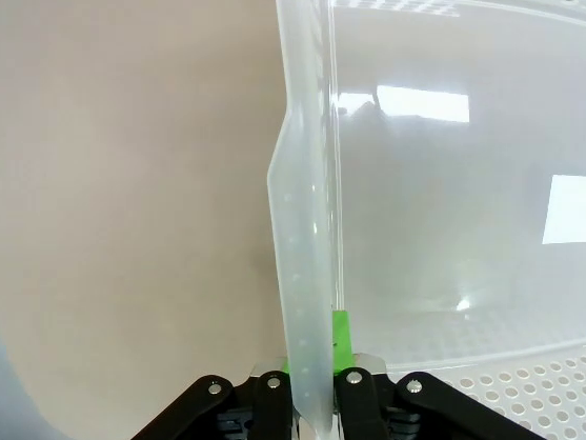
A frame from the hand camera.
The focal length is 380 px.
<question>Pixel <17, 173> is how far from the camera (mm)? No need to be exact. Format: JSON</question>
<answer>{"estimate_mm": 224}</answer>
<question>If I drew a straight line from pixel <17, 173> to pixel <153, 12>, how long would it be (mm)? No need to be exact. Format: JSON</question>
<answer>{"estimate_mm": 154}</answer>
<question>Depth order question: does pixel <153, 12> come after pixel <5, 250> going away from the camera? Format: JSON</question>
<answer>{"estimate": false}</answer>
